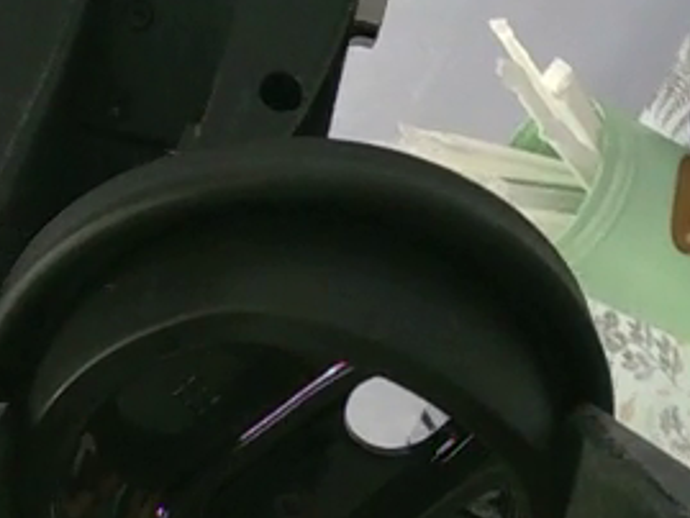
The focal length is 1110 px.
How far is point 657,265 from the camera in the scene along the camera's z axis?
24.60 inches

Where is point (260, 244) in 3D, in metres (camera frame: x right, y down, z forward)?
(-0.010, -0.002, 0.125)

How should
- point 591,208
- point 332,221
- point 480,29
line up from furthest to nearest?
point 480,29
point 591,208
point 332,221

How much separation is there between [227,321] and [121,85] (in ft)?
0.360

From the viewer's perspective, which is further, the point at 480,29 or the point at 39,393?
the point at 480,29

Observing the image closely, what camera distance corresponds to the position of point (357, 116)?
83.7 centimetres

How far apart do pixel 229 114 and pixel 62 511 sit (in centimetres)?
8.4

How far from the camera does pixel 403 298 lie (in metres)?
0.123

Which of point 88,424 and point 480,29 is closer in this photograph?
point 88,424

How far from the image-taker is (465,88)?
33.48 inches

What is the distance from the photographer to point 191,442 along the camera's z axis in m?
0.135

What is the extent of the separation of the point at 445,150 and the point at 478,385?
0.554 m

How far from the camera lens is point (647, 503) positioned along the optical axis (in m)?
0.103

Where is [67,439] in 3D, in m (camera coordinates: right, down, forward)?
(-0.033, 0.022, 0.130)

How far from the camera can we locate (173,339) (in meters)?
0.124

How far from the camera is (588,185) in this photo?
598mm

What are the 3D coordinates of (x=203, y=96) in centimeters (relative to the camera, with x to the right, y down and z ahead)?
(-2.8, -3.2, 22.0)

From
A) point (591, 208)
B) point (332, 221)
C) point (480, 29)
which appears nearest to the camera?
point (332, 221)

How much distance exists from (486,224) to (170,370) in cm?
4.1

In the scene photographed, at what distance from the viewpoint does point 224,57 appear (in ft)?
0.652

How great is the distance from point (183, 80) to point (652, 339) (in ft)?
1.908

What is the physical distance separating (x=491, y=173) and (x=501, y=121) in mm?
234
